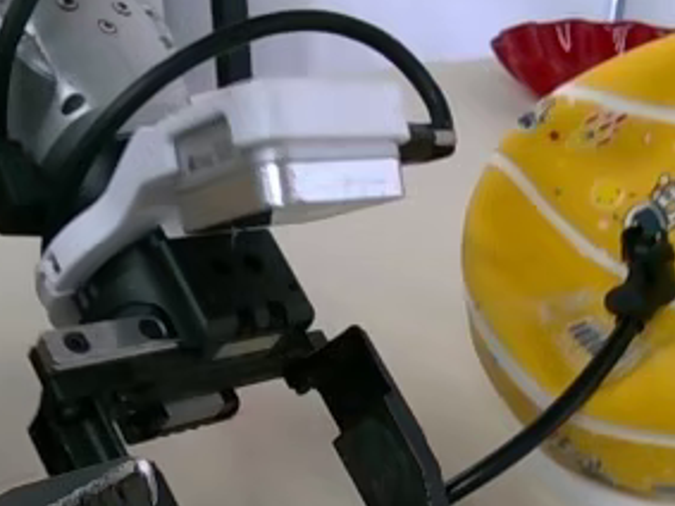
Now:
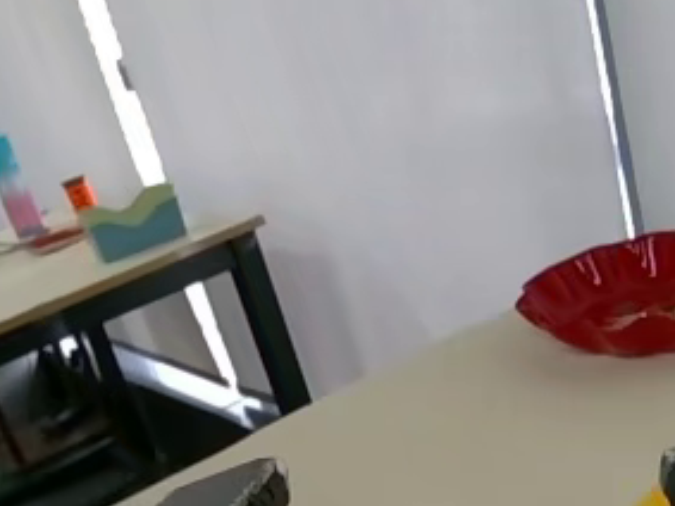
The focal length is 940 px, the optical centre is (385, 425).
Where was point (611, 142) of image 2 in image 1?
out of view
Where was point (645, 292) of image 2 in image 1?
hidden
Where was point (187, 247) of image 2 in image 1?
out of view
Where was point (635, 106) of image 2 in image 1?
out of view
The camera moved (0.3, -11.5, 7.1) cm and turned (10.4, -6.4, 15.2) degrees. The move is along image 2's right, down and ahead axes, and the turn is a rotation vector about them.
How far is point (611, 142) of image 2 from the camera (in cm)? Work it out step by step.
Same point in image 1: out of view, so can't triangulate
Depth by eye ≈ 103.6 cm
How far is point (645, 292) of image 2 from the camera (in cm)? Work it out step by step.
Same point in image 1: hidden, so can't triangulate
Depth by eye ≈ 85.2 cm
